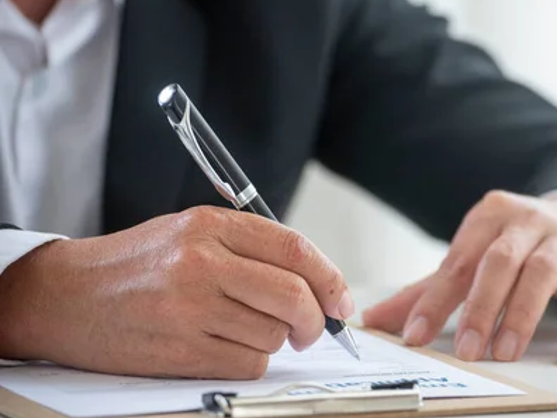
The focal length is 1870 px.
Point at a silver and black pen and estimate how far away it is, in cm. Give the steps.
Location: (228, 175)
Endpoints: (163, 90), (357, 358)
Apparent span = √((357 − 163)² + (358 − 90)²) = 331 px
Real span ≈ 13.3 cm
Distance = focal length × real span ÷ apparent span = 1870 × 13.3 ÷ 331 = 75.1 cm
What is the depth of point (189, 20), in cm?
104.2
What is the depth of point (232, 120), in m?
1.060
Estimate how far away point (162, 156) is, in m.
1.008
